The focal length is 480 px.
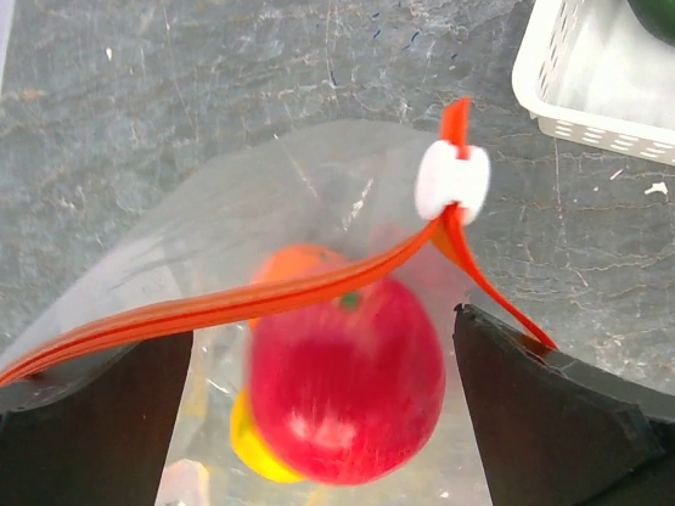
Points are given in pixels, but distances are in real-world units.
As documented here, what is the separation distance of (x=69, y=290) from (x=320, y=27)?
33.7cm

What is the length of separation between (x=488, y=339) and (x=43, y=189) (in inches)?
19.39

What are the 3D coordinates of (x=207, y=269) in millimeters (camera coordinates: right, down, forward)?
(-107, 14, 389)

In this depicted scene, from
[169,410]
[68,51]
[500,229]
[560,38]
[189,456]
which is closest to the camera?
[169,410]

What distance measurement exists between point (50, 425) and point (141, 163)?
38.5 cm

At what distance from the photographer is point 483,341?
123mm

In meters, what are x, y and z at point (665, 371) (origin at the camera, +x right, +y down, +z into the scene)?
(0.187, 0.067, 0.271)

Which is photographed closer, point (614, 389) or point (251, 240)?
point (614, 389)

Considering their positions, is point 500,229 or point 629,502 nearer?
point 629,502

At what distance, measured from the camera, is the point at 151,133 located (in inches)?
16.29

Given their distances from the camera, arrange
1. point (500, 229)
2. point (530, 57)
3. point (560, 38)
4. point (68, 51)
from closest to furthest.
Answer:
point (530, 57) → point (560, 38) → point (500, 229) → point (68, 51)

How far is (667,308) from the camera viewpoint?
27.0cm

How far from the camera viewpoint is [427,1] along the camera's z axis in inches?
12.64

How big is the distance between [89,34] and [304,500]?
0.457 metres

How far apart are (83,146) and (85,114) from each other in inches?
1.19

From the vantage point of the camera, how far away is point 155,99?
1.353 feet

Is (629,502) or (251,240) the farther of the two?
(251,240)

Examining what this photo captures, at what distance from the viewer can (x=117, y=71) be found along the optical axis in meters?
0.429

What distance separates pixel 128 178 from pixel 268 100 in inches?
6.12

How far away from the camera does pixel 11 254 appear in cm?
48.9

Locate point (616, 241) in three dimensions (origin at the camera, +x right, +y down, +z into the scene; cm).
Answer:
(16.3, -0.7, 28.0)

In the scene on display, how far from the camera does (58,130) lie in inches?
18.10

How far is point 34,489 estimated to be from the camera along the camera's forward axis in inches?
2.69
